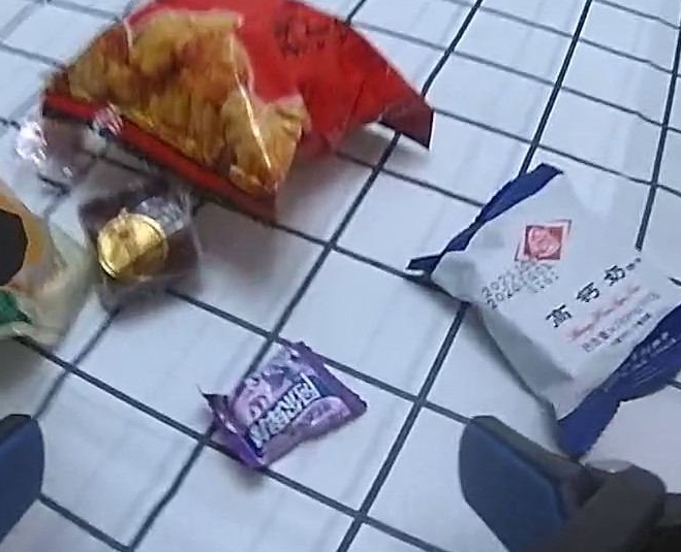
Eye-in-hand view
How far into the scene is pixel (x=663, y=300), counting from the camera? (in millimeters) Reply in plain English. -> The camera sees pixel (x=663, y=300) at a depth of 217mm.
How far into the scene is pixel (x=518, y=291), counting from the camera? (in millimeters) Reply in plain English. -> The camera sees pixel (x=518, y=291) at a depth of 216mm.
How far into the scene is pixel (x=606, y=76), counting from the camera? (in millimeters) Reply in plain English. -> The camera sees pixel (x=606, y=76) at a depth of 302mm.
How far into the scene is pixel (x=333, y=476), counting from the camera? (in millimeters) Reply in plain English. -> The camera sees pixel (x=333, y=476) at a depth of 201mm.
